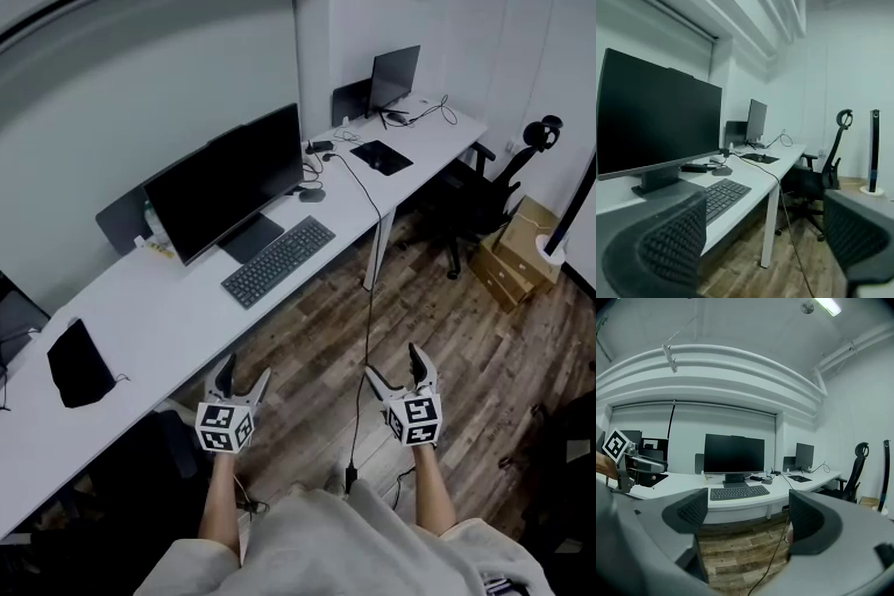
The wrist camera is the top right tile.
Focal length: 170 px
**Question:** What is the distance between the camera and the surface at [875, 188]?
**Answer:** 4.7 feet

**Question:** Tell me if the surface at [862, 25] is beyond 2.2 feet from the camera.
**Answer:** yes

**Question:** Depth of the surface at [748, 11] from the viewer?
**Answer:** 4.4 feet

**Question:** Say whether the surface at [844, 74] sits closer to the lens than the surface at [654, 25] does.
**Answer:** no

**Question:** What's the camera's distance to the surface at [868, 47]?
**Answer:** 5.4 feet

**Question:** How far back from the lens is the surface at [781, 216]?
**Answer:** 6.2 feet

**Question:** What's the as-the-crow-flies distance from the surface at [654, 25] to the surface at [875, 188]?
**Answer:** 7.6 feet

